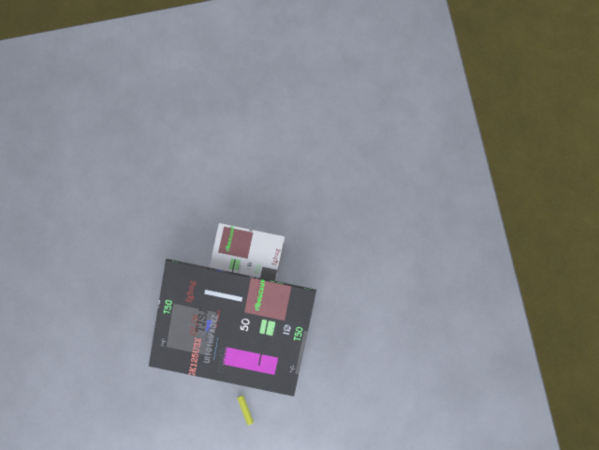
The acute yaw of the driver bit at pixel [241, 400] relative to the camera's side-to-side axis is 68°.
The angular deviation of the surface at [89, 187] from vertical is 90°.
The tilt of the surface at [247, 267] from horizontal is 0°.
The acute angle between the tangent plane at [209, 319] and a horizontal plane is 23°.
